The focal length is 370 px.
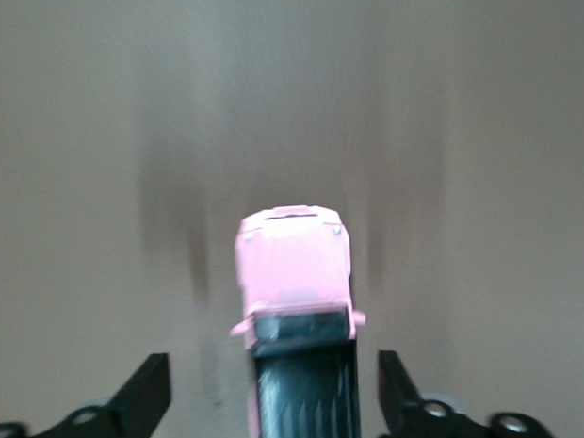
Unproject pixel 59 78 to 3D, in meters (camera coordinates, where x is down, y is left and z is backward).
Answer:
(-0.068, 0.112, -0.177)

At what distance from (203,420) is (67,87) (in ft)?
0.607

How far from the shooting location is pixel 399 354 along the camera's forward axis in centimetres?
19.8

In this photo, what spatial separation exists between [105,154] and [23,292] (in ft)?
0.270

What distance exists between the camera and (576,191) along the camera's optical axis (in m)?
0.193

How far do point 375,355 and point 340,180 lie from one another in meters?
0.097

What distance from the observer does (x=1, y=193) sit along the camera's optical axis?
181 mm

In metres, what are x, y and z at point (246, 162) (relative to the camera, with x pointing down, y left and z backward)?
(-0.028, 0.023, -0.185)

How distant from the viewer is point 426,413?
101mm

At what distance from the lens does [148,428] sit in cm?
13.1

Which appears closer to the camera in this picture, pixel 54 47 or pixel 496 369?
pixel 54 47

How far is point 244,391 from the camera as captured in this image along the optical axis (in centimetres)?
19.6

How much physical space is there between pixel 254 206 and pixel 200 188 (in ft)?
0.095

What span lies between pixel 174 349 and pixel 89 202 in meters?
0.088

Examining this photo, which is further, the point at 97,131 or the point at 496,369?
the point at 496,369

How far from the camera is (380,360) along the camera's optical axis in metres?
0.141

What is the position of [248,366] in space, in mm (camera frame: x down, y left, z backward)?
(79, 23, -195)

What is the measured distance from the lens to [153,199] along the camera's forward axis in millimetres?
185

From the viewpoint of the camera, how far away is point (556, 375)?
203 millimetres

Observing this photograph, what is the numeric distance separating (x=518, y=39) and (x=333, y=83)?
0.321 feet
